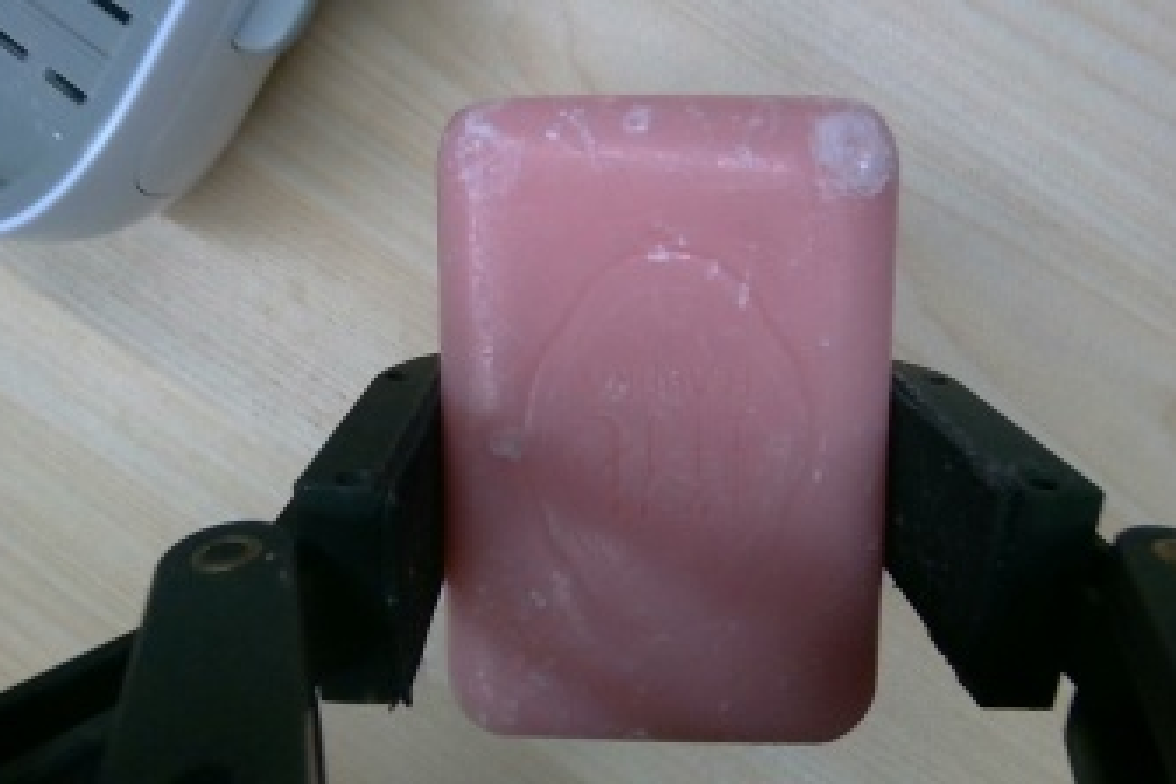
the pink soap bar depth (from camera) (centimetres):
8.0
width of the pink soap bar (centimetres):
4.9
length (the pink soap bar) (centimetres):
7.1
